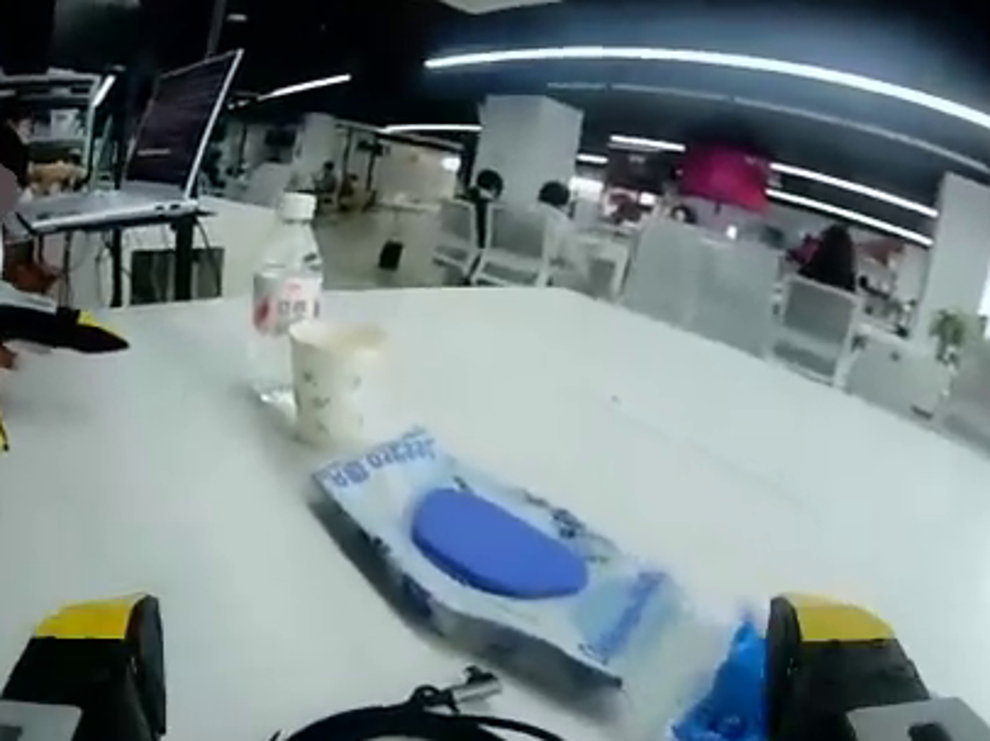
Operator: Asked to hand over the left-hand one of the two as seen in the picture, which would you give, the bottle at (x=286, y=298) or the blue-and-white wipes pack?
A: the bottle
B: the blue-and-white wipes pack
Robot: A
Operator: Would shifting the blue-and-white wipes pack a little to the left in the picture bring it closer to the cup there?
A: no
B: yes
Robot: B
Operator: Is the bottle at (x=286, y=298) closer to the right or left edge of the photo?
A: right
B: left
Robot: B
Operator: If the photo were flipped vertically, which side would the cup be on, right or left?
A: left
B: right
Robot: A
Operator: In a re-render with exponential distance fog, which would show weaker contrast, the bottle at (x=286, y=298) or the blue-and-white wipes pack?
A: the bottle
B: the blue-and-white wipes pack
Robot: A
